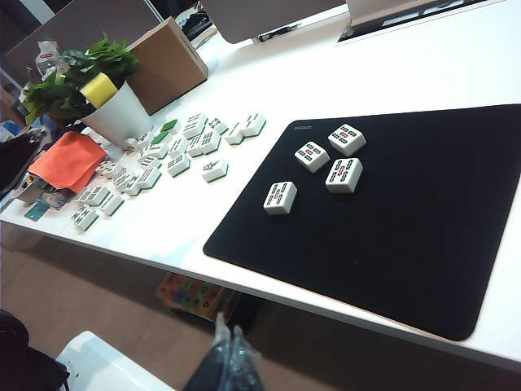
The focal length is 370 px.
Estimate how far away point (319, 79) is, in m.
0.726
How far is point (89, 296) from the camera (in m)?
2.010
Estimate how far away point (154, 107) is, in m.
1.131
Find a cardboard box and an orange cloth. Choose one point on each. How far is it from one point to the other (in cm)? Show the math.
Cardboard box: at (168, 53), depth ≈ 103.7 cm
Orange cloth: at (68, 160), depth ≈ 97.7 cm
Gap in the image plane ≈ 39.0 cm
Depth gap = 103.7 - 97.7 = 6.0 cm
Total distance = √(gap in the image plane² + depth gap²) = √(39.0² + 6.0²) = 39.5 cm
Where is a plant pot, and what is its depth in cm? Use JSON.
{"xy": [122, 111], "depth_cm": 96.5}
